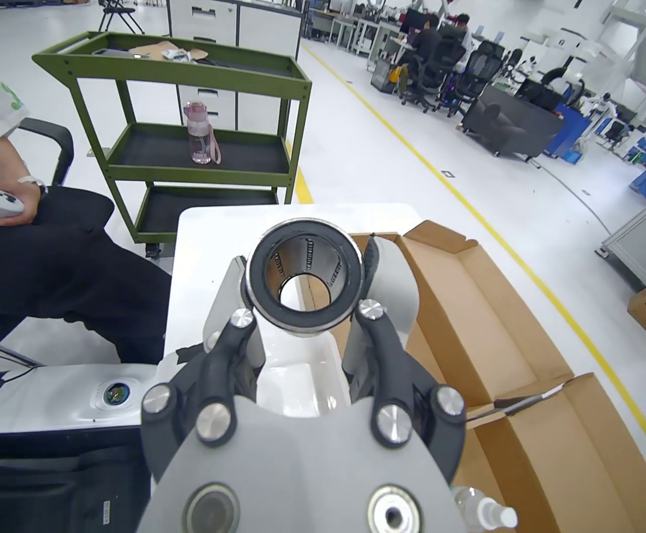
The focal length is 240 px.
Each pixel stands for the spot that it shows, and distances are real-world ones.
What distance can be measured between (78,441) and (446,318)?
29.11 inches

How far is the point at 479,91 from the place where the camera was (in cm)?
347.0

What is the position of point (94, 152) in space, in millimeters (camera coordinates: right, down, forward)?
(-687, -323, 715)

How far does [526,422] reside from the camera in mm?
300

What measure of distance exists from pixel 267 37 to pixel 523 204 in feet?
8.557

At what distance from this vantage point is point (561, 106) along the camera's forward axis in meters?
3.099

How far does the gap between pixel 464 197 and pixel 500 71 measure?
2923 mm

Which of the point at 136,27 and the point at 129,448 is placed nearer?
the point at 129,448

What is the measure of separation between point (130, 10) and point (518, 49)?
531.9 centimetres

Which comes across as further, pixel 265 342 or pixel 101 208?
pixel 101 208

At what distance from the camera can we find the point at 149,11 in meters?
3.633

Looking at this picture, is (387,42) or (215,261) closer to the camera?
(215,261)

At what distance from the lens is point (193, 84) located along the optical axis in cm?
63.5

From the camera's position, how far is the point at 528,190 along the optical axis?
250.8cm

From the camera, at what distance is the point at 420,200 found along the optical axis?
1.907 m

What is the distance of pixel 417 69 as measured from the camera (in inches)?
137.49

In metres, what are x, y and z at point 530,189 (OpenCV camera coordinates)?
(2.399, -0.740, 2.522)
